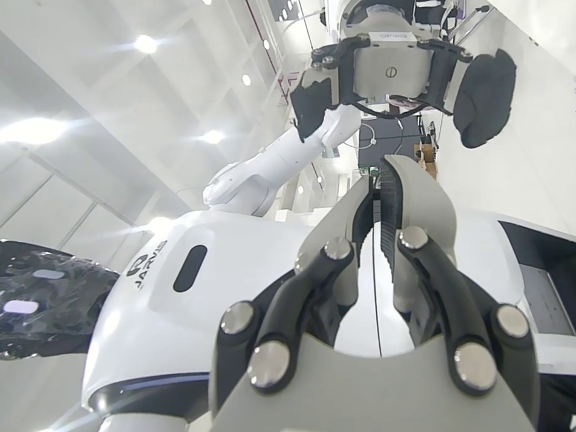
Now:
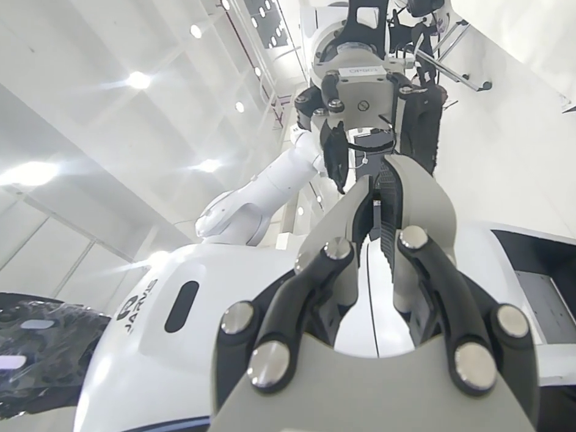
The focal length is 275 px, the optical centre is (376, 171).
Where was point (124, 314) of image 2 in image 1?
[134, 271]
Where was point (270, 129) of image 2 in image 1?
[276, 105]
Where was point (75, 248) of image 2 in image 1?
[78, 207]
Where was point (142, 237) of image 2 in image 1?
[144, 202]
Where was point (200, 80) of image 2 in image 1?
[208, 49]
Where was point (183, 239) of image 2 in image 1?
[184, 207]
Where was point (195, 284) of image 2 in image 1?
[204, 248]
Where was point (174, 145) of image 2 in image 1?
[179, 114]
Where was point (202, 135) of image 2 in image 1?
[207, 105]
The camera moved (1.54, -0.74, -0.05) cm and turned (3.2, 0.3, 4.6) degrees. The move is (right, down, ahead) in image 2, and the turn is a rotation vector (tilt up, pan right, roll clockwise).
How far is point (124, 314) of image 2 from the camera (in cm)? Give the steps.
In image 1: (134, 271)
Lens distortion: small
Without the rotation = (134, 271) rotated by (-3.2, -0.3, -4.6) degrees = (135, 309)
Disparity in x = 135 − 124 = 11 px
Pixels from centre = 135 − 376 = -241 px
Depth = (focal length × move right − pixels from centre × move ahead) ÷ disparity = (275 × 1.54 − (-241) × (-0.05)) ÷ 11 = (423.5 − 12.05) ÷ 11 = 411.45 ÷ 11 = 37.4 cm
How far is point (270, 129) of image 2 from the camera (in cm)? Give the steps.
In image 1: (276, 105)
Lens distortion: small
Without the rotation = (276, 105) rotated by (-3.2, -0.3, -4.6) degrees = (271, 129)
Disparity in x = 271 − 270 = 1 px, too small to triangulate
Depth ≈ 692.8 cm
